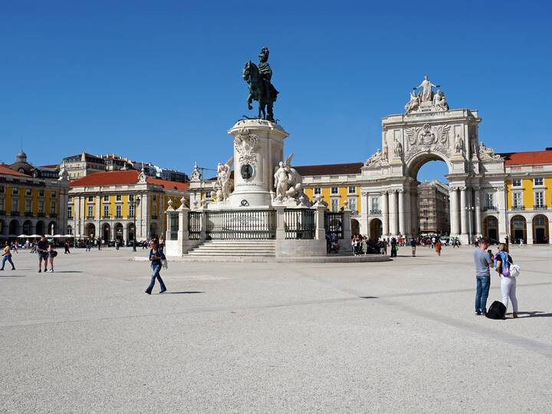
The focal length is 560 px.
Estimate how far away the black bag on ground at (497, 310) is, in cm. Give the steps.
Opposite edges: (485, 314), (505, 314)
Physical size ≈ 32.3 cm
Size in the image = 505 - 485 = 20 px
Distance from the camera = focal length * physical size / size in the image = 560 * 32.3 / 20 = 904.4 cm
